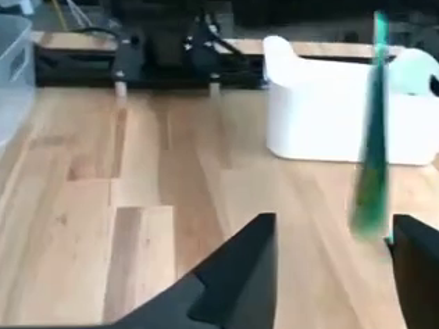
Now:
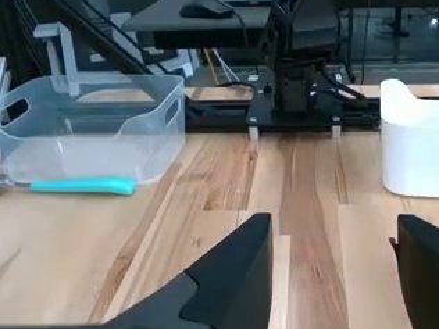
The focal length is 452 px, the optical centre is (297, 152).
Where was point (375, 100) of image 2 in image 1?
[257, 57]
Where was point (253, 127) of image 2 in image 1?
[120, 82]
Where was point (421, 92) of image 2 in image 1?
[300, 50]
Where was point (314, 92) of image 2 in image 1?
[190, 45]
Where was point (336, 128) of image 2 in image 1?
[215, 85]
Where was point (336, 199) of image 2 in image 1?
[219, 164]
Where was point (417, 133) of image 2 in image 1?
[304, 96]
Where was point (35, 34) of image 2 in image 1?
out of view
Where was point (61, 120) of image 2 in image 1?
out of view
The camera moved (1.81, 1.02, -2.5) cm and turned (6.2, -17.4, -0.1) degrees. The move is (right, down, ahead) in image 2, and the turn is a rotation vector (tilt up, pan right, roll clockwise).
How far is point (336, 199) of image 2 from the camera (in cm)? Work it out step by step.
Same point in image 1: (219, 164)
Lens distortion: small
With the camera's turn undone = (219, 164) rotated by (-6.2, 17.4, 0.1) degrees = (357, 213)
Parallax in x = 357 − 336 = 21 px
Pixels from centre = 357 − 297 = 60 px
Depth = (focal length × move right − pixels from centre × move ahead) / parallax = (452 × 1.81 − 60 × (-2.5)) / 21 = (818.12 − (-150)) / 21 = 968.12 / 21 = 46.1 cm
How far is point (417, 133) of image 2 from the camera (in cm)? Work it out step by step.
Same point in image 1: (304, 96)
Lens distortion: small
With the camera's turn undone = (304, 96) rotated by (-6.2, 17.4, 0.1) degrees = (446, 144)
Parallax in x = 446 − 417 = 29 px
Pixels from centre = 446 − 297 = 149 px
Depth = (focal length × move right − pixels from centre × move ahead) / parallax = (452 × 1.81 − 149 × (-2.5)) / 29 = (818.12 − (-372.5)) / 29 = 1190.62 / 29 = 41.1 cm
